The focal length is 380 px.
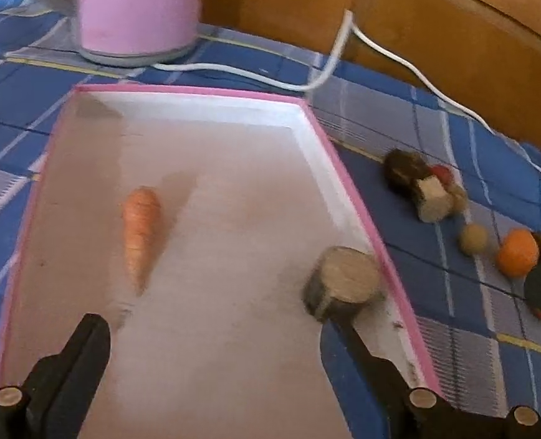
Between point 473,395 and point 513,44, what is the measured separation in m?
0.48

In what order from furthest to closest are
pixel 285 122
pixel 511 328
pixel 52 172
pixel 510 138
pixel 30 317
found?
pixel 510 138 → pixel 285 122 → pixel 511 328 → pixel 52 172 → pixel 30 317

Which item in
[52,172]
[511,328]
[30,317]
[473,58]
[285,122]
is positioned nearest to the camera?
[30,317]

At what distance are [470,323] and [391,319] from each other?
0.288 ft

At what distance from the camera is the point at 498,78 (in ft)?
1.51

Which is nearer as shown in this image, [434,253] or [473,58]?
[434,253]

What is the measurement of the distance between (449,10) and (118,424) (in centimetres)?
55.8

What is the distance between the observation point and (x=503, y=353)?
220 millimetres

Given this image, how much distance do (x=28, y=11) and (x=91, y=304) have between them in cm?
53.9

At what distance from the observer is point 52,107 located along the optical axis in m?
0.28

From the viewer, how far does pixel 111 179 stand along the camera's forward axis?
0.23 meters

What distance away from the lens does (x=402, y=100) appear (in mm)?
441

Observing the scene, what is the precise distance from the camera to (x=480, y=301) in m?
0.25

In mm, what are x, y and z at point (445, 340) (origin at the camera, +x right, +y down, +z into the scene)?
(113, 75, 216)

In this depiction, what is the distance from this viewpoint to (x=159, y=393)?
0.15 meters

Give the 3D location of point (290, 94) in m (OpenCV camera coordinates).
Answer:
(0.022, -0.127, 0.377)

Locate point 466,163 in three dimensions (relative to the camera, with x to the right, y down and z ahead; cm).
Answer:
(22.3, -6.1, 38.8)

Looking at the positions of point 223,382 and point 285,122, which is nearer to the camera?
point 223,382

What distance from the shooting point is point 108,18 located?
1.023ft

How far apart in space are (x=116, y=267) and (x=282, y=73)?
0.30 meters

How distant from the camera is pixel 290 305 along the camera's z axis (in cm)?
20.0

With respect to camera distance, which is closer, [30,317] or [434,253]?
[30,317]

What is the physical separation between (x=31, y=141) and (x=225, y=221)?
0.17 meters
